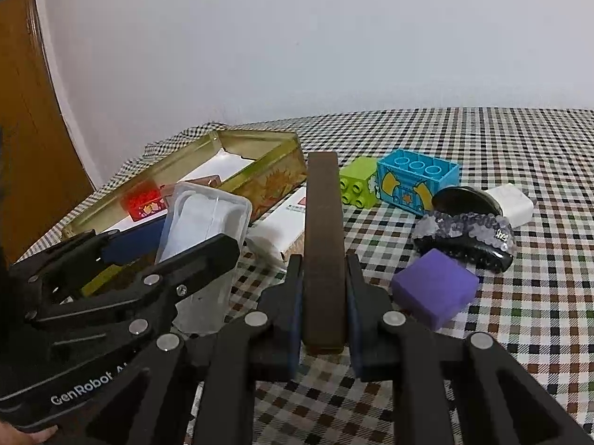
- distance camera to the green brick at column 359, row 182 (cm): 24
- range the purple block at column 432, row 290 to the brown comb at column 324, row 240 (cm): 7
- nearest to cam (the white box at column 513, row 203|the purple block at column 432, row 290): purple block
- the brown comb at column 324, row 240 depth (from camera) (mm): 117
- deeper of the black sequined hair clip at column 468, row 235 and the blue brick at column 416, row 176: blue brick
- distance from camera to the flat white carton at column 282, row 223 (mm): 225
